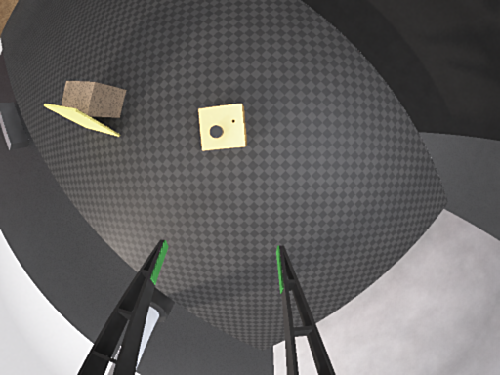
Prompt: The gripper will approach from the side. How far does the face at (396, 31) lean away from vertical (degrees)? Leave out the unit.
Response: 0

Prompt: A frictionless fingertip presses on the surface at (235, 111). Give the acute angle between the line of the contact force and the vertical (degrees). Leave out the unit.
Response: 0

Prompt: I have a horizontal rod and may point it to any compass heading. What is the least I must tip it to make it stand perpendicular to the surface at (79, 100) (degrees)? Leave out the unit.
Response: 90

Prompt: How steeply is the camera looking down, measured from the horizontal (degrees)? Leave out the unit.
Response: 75

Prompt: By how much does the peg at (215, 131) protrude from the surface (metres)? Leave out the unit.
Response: 0.010

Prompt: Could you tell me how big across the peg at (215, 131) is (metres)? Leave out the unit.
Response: 0.017

